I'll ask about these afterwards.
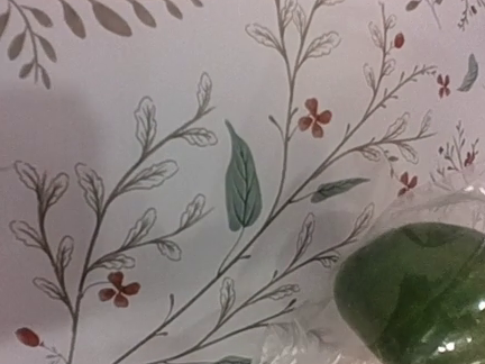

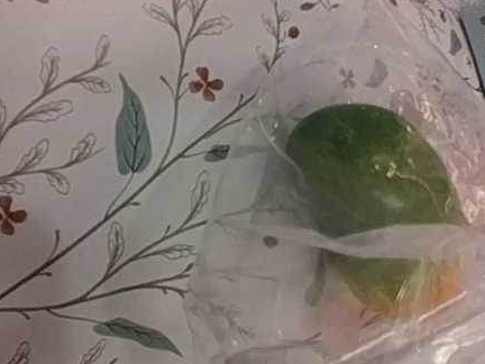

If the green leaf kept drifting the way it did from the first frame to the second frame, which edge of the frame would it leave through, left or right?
Left

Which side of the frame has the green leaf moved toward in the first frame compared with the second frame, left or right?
Right

